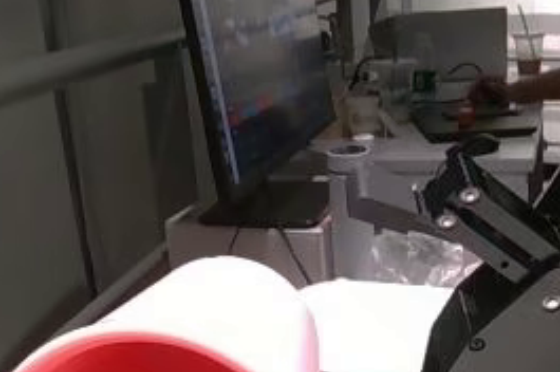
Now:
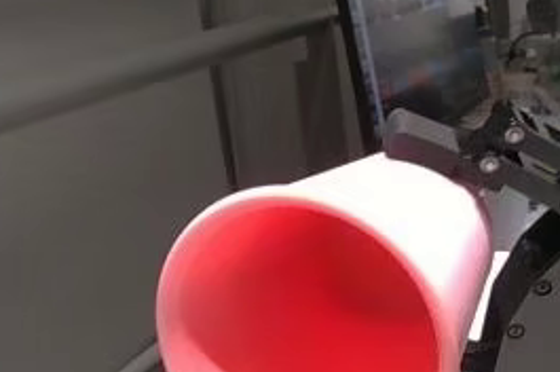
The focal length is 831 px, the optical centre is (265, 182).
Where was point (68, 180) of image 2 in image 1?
out of view
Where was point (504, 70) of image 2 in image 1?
[348, 94]
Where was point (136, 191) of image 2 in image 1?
out of view
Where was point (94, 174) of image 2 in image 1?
out of view
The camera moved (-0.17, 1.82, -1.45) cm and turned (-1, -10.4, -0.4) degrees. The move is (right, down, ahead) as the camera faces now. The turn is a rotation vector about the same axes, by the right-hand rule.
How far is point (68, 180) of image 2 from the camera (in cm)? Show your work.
In image 1: out of view, so can't triangulate
Depth ~ 116.2 cm
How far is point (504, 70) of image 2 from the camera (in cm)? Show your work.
In image 1: (348, 94)
Lens distortion: small
Without the rotation = (348, 94) rotated by (1, 10.4, 0.4) degrees = (506, 77)
Disparity in y = 77 - 70 = 7 px, too small to triangulate
Depth ~ 200.2 cm
